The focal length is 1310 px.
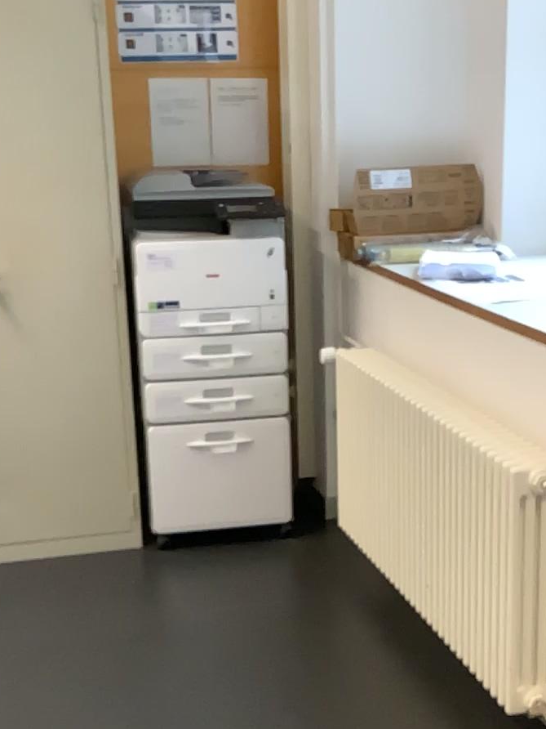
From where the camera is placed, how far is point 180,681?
11.3 feet

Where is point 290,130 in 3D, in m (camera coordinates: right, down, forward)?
(0.07, -0.82, 4.73)

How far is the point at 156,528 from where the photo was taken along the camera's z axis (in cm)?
447

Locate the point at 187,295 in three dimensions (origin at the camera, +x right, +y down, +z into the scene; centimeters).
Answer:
(-28, -22, 434)

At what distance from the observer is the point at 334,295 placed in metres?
4.64

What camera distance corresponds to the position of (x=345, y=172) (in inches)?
181

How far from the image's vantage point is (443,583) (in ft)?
11.0

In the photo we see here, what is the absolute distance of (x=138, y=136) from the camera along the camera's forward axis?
4.73 m

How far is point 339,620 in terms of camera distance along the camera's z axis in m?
3.83

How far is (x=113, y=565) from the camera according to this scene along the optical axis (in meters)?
4.38

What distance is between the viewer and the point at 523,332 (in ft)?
10.5
